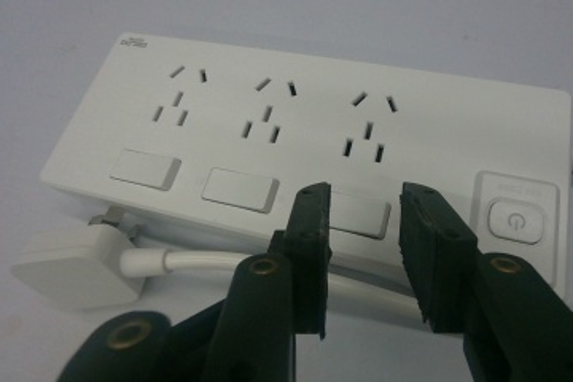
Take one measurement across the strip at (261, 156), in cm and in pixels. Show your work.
Actual size ~ 21.1 cm
Opposite edges: (65, 129), (567, 199)
Size in pixels = sqrt((567 - 65)**2 + (199 - 129)**2) = 507 px
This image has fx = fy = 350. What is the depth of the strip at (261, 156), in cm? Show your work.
Depth = focal length * actual size / size in pixels = 350 * 21.1 / 507 = 14.6 cm
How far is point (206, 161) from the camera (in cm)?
14.3
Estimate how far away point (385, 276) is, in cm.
12.9
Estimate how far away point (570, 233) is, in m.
0.141
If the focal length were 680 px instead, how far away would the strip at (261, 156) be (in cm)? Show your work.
Depth = focal length * actual size / size in pixels = 680 * 21.1 / 507 = 28.3 cm
